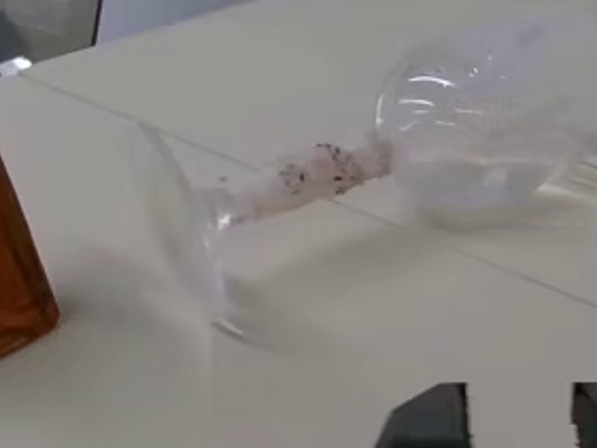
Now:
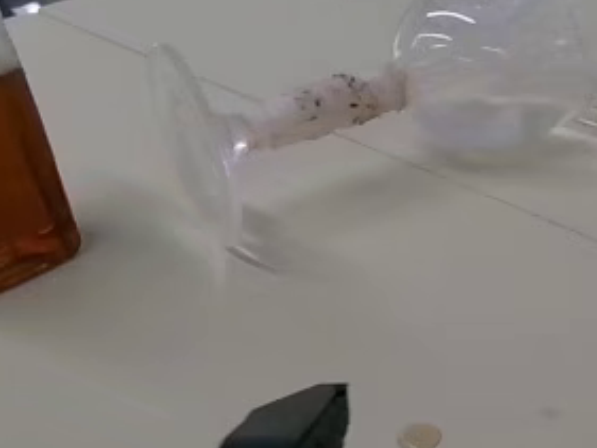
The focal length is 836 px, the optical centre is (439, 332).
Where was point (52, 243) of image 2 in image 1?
[30, 316]
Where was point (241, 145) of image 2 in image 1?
[224, 220]
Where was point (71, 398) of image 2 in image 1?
out of view
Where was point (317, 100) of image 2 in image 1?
[301, 175]
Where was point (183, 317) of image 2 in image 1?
[165, 393]
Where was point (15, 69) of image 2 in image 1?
out of view
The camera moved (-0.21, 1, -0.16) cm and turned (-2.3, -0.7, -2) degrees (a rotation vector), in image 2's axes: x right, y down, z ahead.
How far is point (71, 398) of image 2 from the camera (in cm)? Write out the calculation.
In image 1: out of view, so can't triangulate
Estimated depth ≈ 22.6 cm
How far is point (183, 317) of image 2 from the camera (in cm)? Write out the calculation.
In image 1: (165, 393)
Lens distortion: small
With the camera's turn undone = (165, 393) rotated by (2.3, 0.7, 2) degrees = (175, 350)
Disparity in y = 350 - 317 = 33 px
Pixels from centre = 350 - 332 = 18 px
Depth = (focal length * move down - pixels from centre * move ahead) / disparity = (836 * 1 - 18 * (-0.16)) / 33 = (836 - (-2.88)) / 33 = 838.88 / 33 = 25.4 cm
